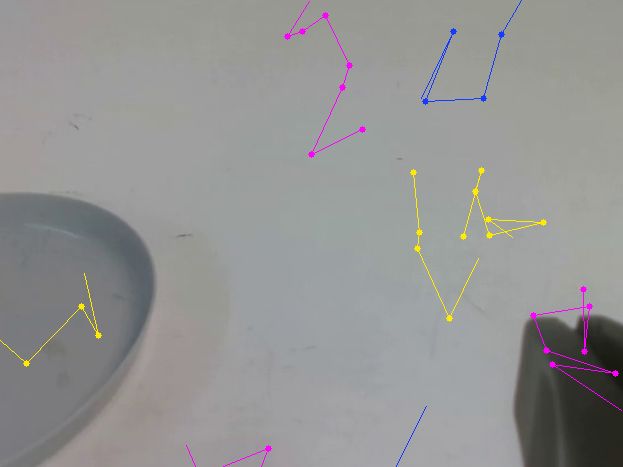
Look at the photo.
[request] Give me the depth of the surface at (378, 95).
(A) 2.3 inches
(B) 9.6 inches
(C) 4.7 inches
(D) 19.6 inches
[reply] D
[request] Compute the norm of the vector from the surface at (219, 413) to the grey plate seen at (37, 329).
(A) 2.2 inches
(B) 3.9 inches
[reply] B
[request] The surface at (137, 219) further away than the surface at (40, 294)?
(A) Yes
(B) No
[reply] A
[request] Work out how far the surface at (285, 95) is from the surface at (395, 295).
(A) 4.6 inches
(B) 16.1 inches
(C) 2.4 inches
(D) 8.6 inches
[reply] D
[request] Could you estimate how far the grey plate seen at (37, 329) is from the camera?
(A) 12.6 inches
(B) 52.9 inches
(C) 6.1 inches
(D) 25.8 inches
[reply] A
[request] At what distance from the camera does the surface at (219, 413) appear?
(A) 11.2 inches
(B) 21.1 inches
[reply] A
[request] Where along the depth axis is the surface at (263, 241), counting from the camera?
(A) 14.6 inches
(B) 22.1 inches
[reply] A
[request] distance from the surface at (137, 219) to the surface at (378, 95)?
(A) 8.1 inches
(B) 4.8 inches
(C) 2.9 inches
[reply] A
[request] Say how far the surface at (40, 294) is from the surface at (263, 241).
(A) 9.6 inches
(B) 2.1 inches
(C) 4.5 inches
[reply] C
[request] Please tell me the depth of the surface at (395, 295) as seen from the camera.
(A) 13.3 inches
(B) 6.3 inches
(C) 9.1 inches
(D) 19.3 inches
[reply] A
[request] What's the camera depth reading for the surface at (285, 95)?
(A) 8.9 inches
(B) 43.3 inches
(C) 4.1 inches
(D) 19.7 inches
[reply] D
